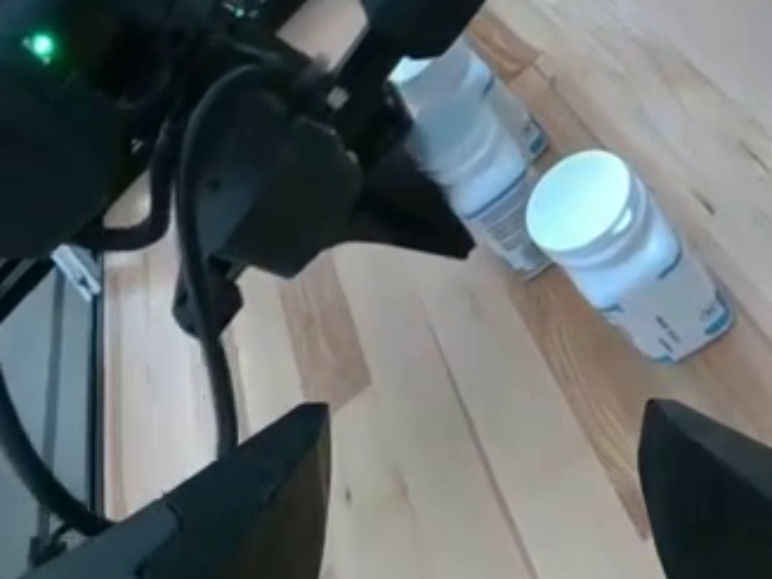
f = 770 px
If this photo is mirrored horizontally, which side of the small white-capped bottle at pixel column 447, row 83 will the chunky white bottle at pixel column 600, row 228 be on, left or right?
Left

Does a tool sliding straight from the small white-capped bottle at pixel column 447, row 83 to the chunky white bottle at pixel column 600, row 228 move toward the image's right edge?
Yes

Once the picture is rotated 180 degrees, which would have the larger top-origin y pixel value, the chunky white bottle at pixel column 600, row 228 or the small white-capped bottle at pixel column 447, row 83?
The small white-capped bottle

